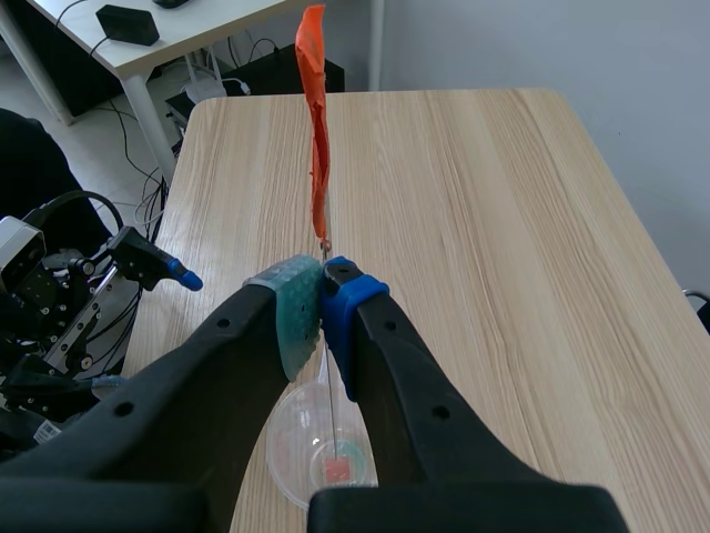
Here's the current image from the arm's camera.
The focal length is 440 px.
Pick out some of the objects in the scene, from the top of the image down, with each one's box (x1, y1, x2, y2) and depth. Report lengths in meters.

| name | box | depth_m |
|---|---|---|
| white desk | [27, 0, 384, 182] | 0.828 |
| black box | [97, 4, 160, 46] | 0.757 |
| clear plastic cup | [266, 359, 377, 510] | 0.386 |

